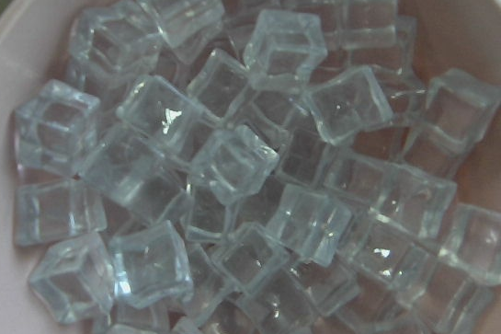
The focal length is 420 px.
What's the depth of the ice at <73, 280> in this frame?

I'd estimate 5.8in.

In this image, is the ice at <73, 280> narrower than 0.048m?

yes

